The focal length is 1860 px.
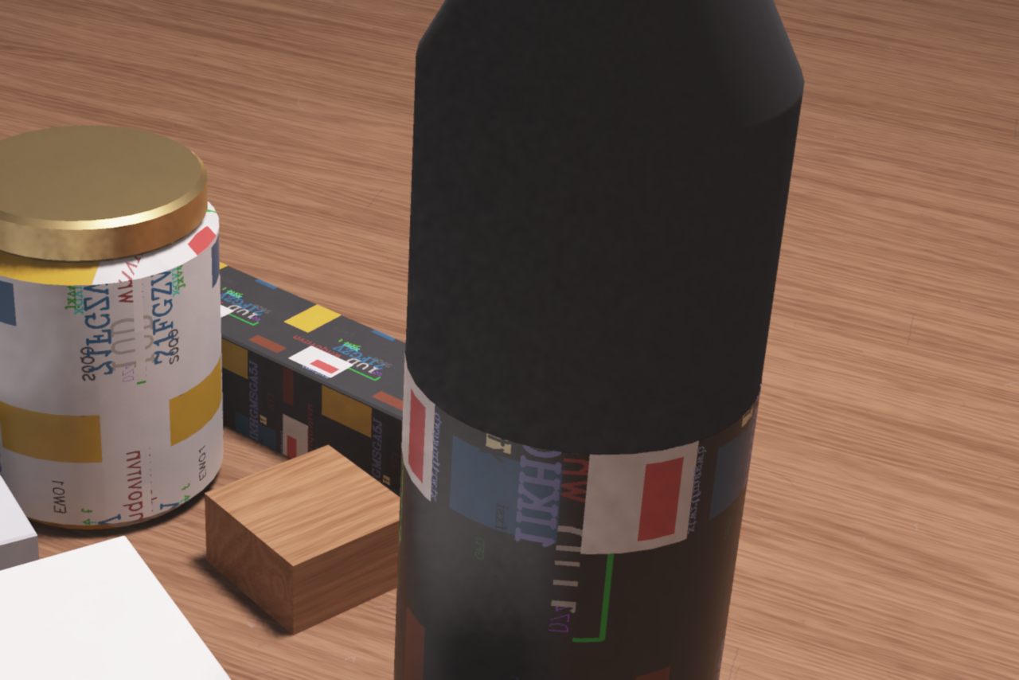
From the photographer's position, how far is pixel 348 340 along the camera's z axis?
69.4cm

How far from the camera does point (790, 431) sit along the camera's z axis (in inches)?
28.83

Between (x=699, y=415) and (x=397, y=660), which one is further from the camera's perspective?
(x=397, y=660)

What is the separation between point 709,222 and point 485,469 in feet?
0.263

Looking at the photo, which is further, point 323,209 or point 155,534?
point 323,209

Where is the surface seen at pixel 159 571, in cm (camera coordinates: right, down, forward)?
(-11.8, 7.8, 62.9)

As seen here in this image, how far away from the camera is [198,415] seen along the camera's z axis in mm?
646

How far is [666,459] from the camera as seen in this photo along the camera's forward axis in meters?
0.426

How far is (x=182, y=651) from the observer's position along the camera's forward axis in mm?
487

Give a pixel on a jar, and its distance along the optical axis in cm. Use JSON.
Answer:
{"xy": [107, 326], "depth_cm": 60.4}

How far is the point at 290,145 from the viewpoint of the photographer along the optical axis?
3.110ft

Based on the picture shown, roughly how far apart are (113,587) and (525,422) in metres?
0.151

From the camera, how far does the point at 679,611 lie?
1.486 ft

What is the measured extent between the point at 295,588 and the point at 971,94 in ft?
2.032

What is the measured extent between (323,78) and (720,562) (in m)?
0.625

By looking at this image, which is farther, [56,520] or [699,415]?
[56,520]

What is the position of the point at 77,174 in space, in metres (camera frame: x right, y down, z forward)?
(-0.144, -0.055, 0.620)

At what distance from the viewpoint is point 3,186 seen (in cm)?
60.9
